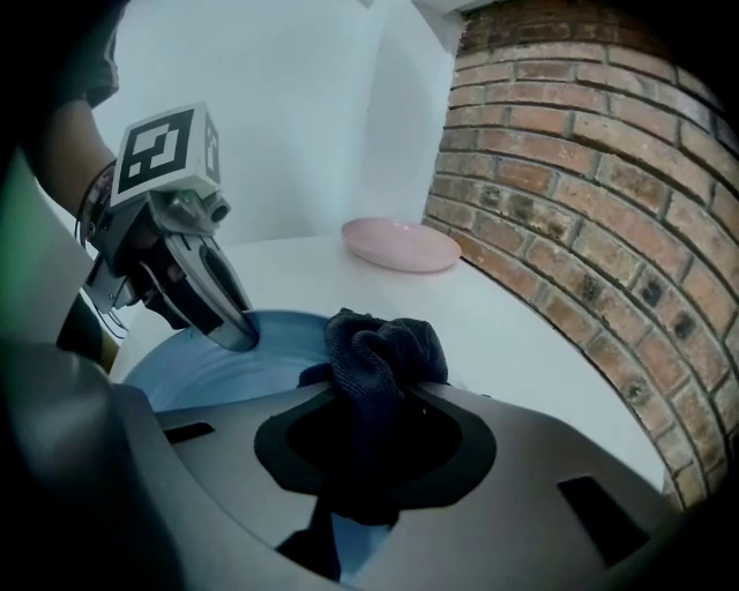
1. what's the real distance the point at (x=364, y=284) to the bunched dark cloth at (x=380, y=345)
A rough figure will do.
0.15 m
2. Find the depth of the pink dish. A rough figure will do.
0.38 m
